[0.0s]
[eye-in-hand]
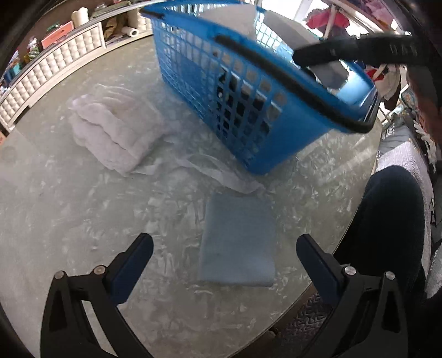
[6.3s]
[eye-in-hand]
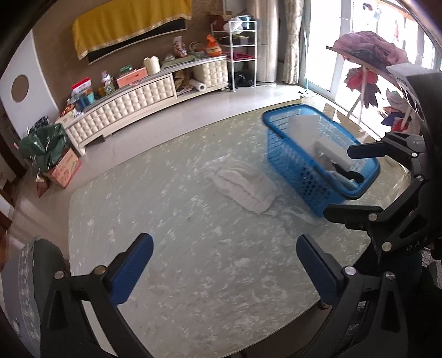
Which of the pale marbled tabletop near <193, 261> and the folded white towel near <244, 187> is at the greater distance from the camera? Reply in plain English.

That's the folded white towel.

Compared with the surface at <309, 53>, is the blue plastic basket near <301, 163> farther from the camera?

no

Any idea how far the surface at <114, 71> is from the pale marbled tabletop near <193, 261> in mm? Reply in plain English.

Close to 1638 millimetres.

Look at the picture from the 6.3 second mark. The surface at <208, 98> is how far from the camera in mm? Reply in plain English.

It's roughly 1491 millimetres from the lens.

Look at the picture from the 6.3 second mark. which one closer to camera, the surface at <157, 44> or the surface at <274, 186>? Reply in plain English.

Looks like the surface at <274, 186>.

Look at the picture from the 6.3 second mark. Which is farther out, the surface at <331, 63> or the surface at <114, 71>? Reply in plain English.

The surface at <331, 63>, I'd say.

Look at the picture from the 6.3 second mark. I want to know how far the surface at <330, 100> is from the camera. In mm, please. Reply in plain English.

It's 1486 millimetres away.

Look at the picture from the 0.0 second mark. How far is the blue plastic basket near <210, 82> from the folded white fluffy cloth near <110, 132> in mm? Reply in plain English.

The distance is about 115 millimetres.

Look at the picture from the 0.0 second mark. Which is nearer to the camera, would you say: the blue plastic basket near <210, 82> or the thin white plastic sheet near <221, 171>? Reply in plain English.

The blue plastic basket is closer to the camera.

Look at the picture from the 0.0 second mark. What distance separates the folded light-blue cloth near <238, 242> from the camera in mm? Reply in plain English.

I'd say 148 millimetres.

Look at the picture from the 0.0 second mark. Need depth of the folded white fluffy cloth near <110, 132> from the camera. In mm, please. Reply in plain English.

Roughly 145 millimetres.

